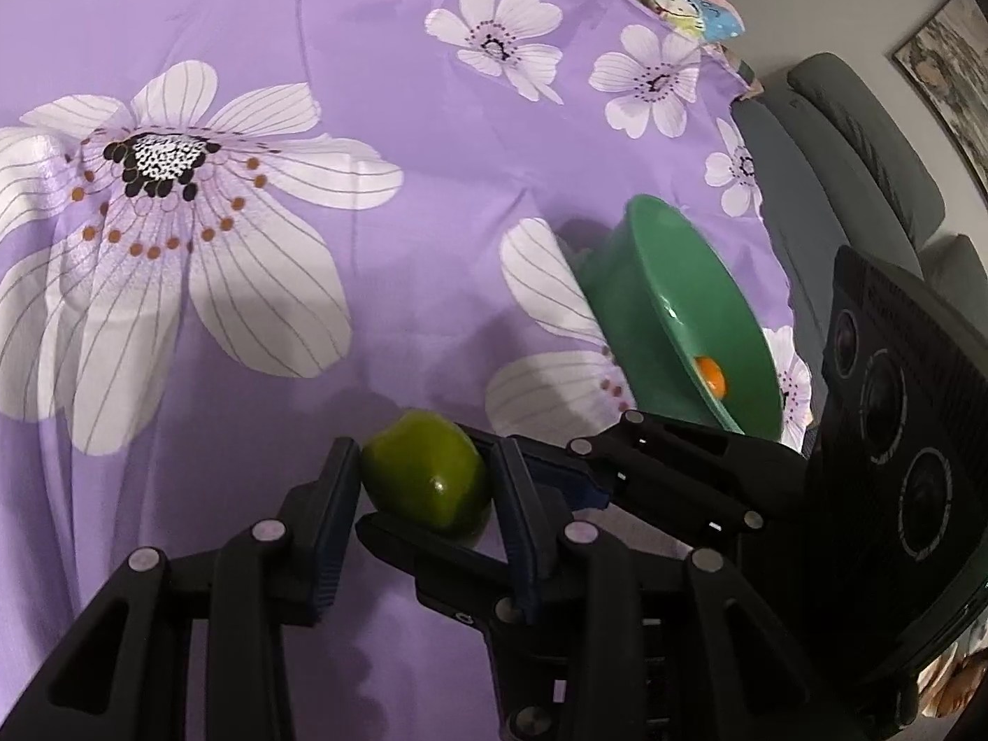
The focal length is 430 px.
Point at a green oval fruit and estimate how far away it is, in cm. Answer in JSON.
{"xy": [423, 471], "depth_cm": 10.5}
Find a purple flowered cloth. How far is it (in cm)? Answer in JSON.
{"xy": [225, 174], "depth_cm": 16.2}
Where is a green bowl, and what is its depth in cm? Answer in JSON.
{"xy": [656, 313], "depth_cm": 19.7}
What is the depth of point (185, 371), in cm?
14.3
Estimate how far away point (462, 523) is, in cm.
10.6
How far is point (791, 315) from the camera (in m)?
0.56
